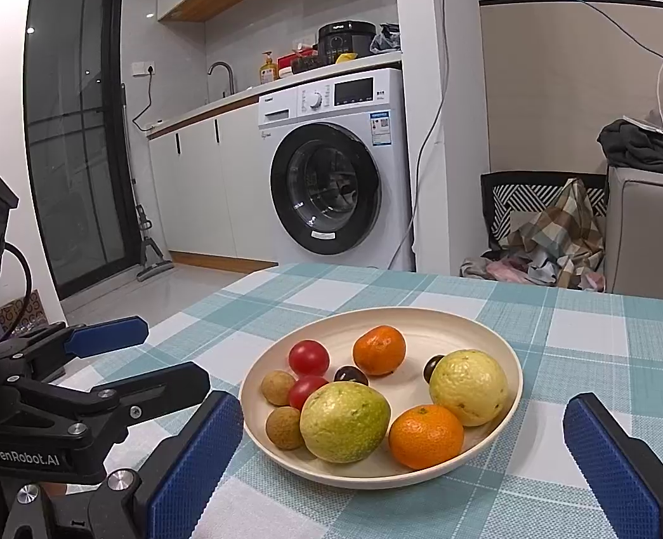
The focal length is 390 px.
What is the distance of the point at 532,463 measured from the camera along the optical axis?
18.3 centimetres

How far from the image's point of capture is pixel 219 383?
1.066ft

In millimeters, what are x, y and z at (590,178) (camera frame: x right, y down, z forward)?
(1001, -379, 1257)

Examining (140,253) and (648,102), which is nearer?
(648,102)

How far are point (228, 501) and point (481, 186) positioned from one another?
1.506 metres

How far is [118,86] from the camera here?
1.965 m

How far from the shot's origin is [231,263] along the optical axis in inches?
81.32

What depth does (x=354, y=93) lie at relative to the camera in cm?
118.8

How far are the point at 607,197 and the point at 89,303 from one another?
8.731 ft

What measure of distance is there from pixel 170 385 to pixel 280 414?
94 millimetres

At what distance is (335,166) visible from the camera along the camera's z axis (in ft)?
5.247

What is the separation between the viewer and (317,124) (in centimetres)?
128.1

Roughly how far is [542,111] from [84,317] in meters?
2.450

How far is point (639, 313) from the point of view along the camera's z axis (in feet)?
0.980

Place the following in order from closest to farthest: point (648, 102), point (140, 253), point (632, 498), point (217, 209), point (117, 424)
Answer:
point (632, 498), point (117, 424), point (648, 102), point (217, 209), point (140, 253)

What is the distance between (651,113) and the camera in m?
1.006

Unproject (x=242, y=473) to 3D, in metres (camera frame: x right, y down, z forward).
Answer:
(-0.062, 0.127, 0.220)

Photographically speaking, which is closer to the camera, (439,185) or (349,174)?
(439,185)

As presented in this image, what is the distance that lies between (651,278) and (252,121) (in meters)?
1.588

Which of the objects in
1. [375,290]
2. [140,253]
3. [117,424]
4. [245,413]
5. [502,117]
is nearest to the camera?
[117,424]

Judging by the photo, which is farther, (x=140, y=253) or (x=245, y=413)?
(x=140, y=253)

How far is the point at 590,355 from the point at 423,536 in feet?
0.692

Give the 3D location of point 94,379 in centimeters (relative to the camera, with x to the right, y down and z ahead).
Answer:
(-26.1, 11.1, 35.1)
